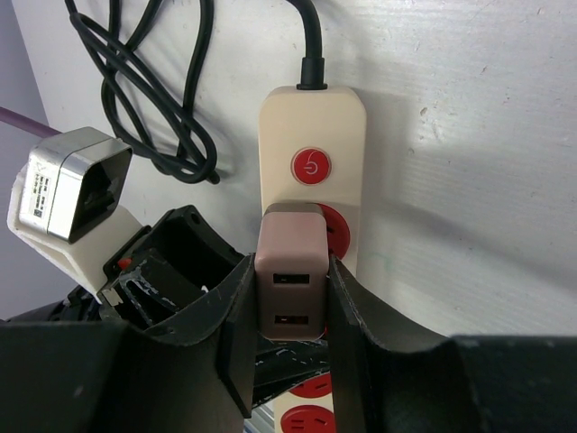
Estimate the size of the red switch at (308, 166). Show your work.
True span ≈ 1.6 cm
Opposite edges: (292, 166), (330, 166)
Apparent span = 330 − 292 = 38 px
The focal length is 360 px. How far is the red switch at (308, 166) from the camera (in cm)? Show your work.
Depth = focal length × true span / apparent span = 360 × 1.6 / 38 = 15.2 cm
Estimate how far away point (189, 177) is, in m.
0.246
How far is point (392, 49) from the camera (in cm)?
15.0
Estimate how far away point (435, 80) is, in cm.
14.3
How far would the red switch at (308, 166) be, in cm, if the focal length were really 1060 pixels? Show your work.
Depth = focal length × true span / apparent span = 1060 × 1.6 / 38 = 44.6 cm
